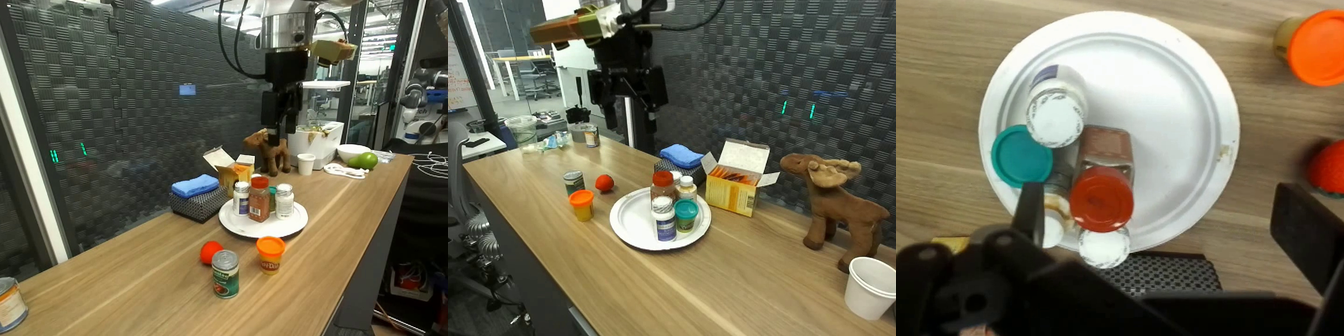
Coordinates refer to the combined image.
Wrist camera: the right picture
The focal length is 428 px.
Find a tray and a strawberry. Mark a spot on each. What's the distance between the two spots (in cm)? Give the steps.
Tray: at (1170, 89), depth ≈ 36.3 cm
Strawberry: at (1339, 168), depth ≈ 33.9 cm
Offset in the image plane ≈ 14.4 cm
Depth offset = 36.3 - 33.9 = 2.4 cm
Total distance = √(offset in the image plane² + depth offset²) = √(14.4² + 2.4²) = 14.6 cm
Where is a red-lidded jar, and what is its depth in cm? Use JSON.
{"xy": [1101, 200], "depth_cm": 28.4}
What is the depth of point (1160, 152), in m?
0.38
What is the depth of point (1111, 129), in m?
0.37
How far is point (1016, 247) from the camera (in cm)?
11.1
